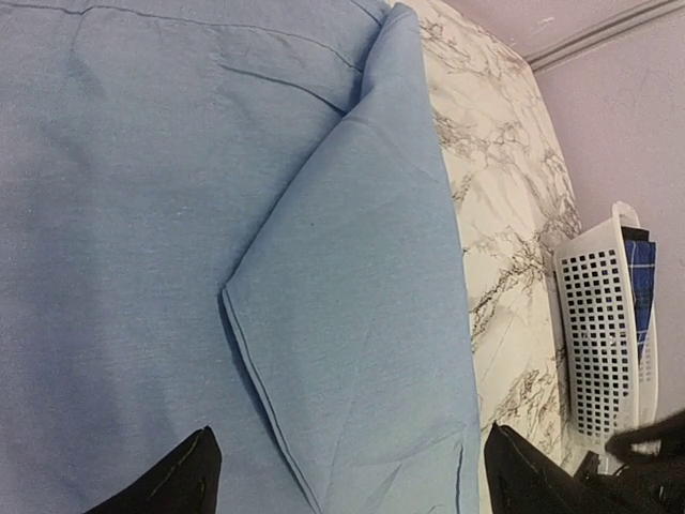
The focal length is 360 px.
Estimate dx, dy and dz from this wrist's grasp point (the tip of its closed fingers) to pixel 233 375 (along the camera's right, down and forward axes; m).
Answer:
(-0.056, -0.001, 0.067)

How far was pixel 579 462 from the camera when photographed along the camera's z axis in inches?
16.60

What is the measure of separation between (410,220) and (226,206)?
4.69 inches

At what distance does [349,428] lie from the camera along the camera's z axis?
0.19 meters

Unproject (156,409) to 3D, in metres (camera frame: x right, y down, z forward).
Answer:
(-0.085, 0.064, 0.135)

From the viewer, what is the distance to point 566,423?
39.5cm

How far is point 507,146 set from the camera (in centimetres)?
39.8

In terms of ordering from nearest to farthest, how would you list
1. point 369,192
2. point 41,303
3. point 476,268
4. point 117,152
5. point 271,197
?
point 41,303
point 117,152
point 271,197
point 369,192
point 476,268

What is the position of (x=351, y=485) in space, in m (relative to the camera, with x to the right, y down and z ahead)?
(0.001, 0.130, 0.185)

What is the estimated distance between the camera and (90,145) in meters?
0.13

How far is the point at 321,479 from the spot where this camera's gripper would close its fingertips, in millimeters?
106

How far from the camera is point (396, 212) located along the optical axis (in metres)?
0.23

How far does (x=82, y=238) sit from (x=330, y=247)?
0.13 metres

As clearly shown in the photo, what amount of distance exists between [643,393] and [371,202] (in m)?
0.61

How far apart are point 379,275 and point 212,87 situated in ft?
0.48

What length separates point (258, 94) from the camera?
191 millimetres

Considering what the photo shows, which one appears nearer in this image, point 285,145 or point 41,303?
point 41,303

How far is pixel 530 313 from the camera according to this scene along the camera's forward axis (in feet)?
1.17

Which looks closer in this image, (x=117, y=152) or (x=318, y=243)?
(x=117, y=152)

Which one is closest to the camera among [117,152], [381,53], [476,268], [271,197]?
[117,152]

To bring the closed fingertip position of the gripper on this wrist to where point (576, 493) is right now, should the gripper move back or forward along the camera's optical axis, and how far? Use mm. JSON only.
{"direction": "back", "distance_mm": 40}

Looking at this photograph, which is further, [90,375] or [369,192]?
[369,192]

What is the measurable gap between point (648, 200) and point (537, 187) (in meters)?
0.29

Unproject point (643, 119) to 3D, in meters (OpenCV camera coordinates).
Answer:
(0.536, -0.263, 0.469)

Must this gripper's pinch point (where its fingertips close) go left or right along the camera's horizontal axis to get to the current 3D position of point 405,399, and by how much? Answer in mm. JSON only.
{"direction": "right", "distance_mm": 34}

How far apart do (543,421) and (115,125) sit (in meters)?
0.47

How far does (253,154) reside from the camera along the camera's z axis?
7.26 inches
